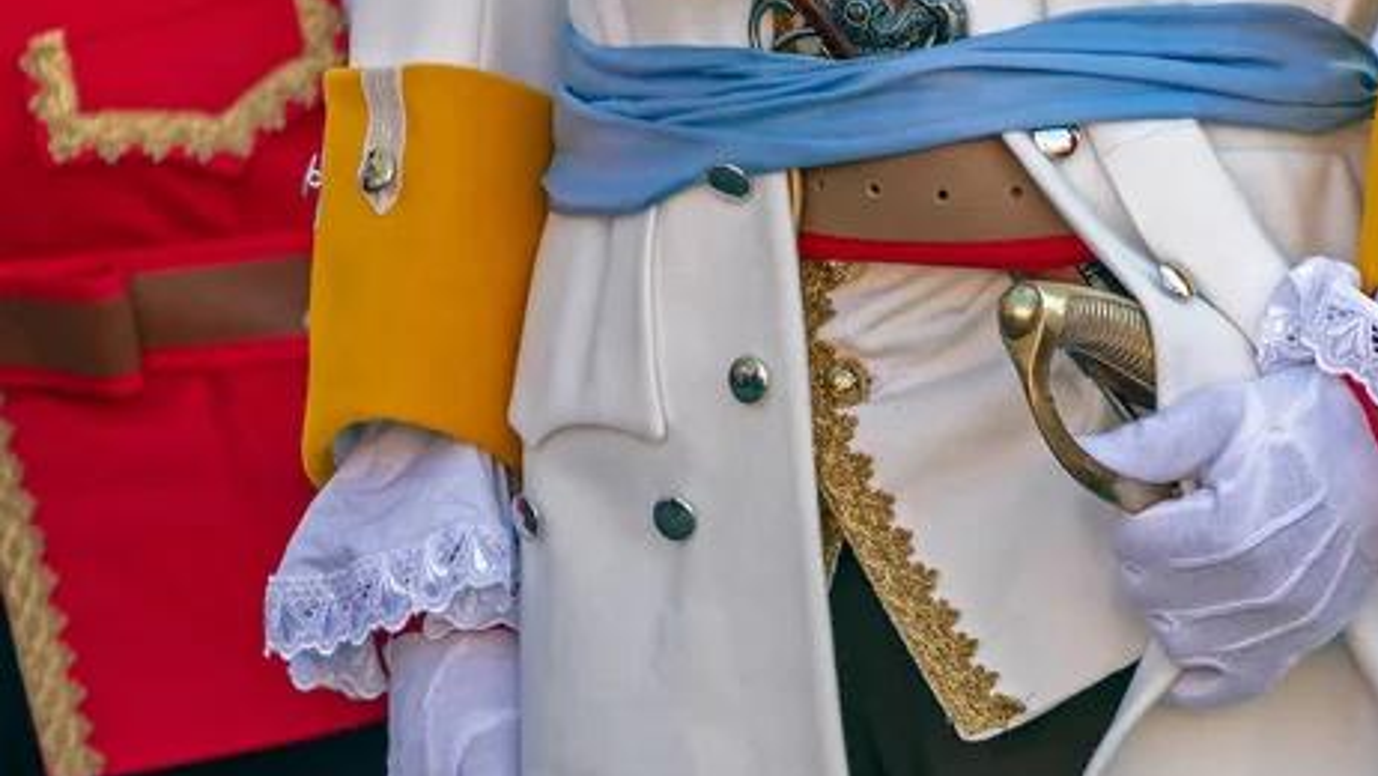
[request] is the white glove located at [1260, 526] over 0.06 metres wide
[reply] yes
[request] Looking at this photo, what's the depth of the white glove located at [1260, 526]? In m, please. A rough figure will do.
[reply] 1.6 metres
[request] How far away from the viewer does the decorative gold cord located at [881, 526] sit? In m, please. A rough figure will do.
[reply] 1.7 metres
